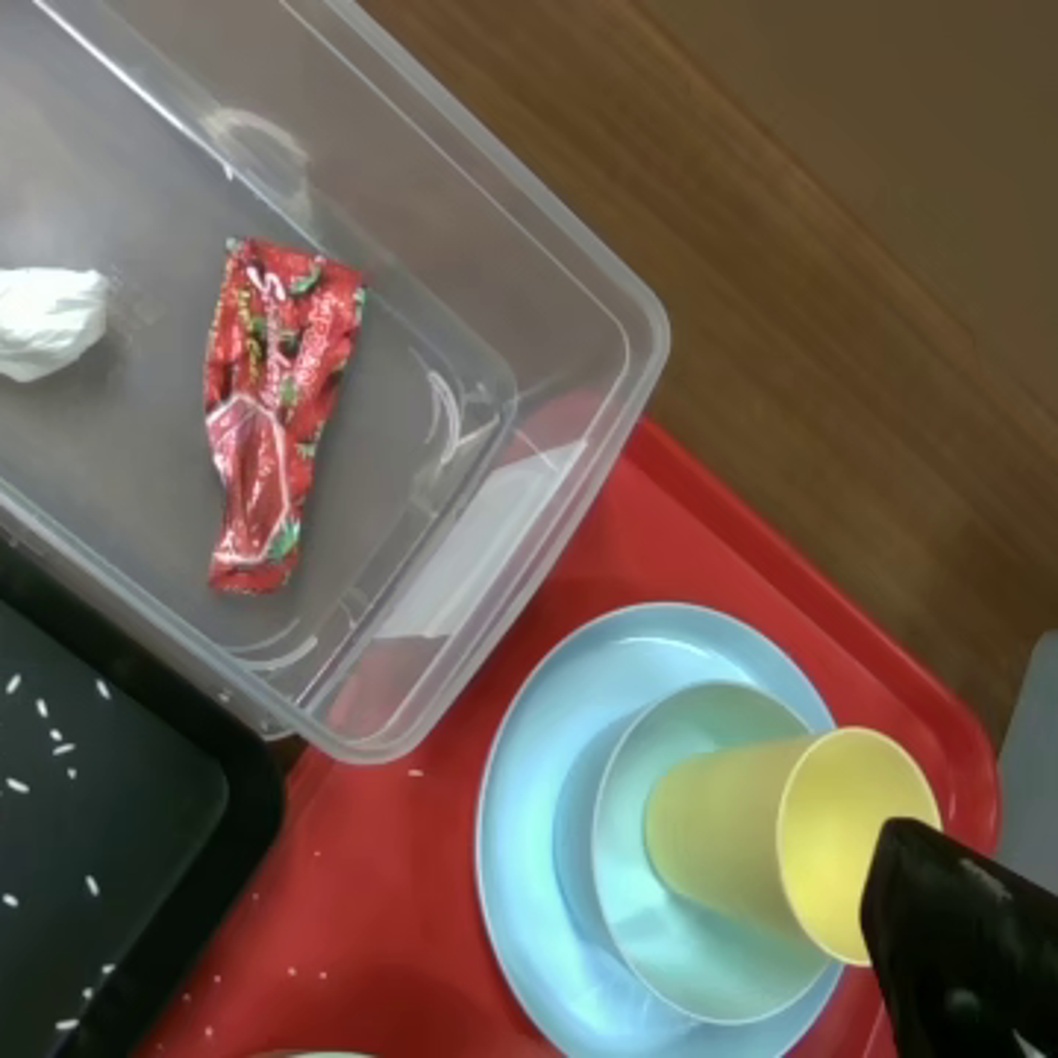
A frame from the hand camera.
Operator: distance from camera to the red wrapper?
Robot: 14.1 in
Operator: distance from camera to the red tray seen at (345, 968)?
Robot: 13.1 in
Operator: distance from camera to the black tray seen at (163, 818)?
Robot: 12.6 in
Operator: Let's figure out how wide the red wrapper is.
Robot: 1.6 in
